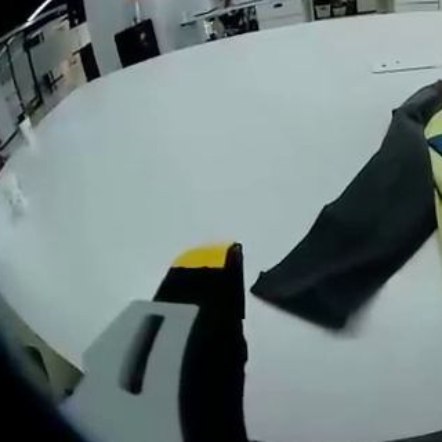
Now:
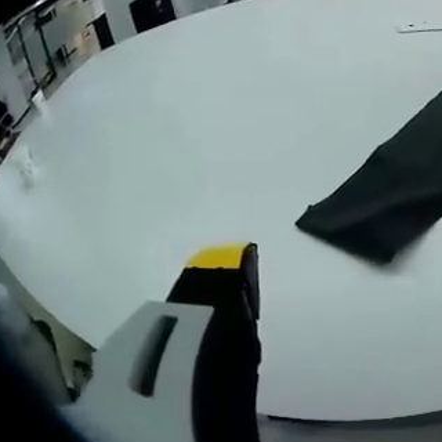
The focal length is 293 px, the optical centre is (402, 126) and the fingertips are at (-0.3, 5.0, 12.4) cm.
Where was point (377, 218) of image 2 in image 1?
[326, 283]
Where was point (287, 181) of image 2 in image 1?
[251, 230]
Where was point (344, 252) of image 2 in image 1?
[299, 317]
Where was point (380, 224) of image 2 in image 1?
[329, 289]
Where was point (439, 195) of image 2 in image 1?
[389, 252]
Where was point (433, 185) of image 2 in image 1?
[379, 243]
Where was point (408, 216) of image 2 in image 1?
[358, 277]
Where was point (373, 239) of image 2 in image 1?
[325, 305]
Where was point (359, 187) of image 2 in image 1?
[309, 251]
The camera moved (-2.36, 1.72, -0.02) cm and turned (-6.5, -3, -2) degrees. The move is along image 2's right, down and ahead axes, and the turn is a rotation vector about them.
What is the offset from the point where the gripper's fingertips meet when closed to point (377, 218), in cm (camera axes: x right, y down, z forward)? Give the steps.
In image 1: (326, 283)
Lens distortion: too large to triangulate
Depth: about 23.2 cm
Right of the camera: about -2.0 cm
Down from the camera: about 7.6 cm
From the fingertips = (right, down, depth) - fingertips = (-2.0, 7.6, 23.2) - (-0.3, 5.0, 12.4) = (-1.7, 2.6, 10.8) cm
Would closing now pinch that exact spot? no
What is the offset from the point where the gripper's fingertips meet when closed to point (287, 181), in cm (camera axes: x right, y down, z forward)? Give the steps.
In image 1: (251, 230)
Lens distortion: too large to triangulate
Depth: about 27.3 cm
Right of the camera: about -11.4 cm
Down from the camera: about 5.5 cm
From the fingertips = (right, down, depth) - fingertips = (-11.4, 5.5, 27.3) - (-0.3, 5.0, 12.4) = (-11.1, 0.5, 14.9) cm
Would closing now pinch that exact spot? no
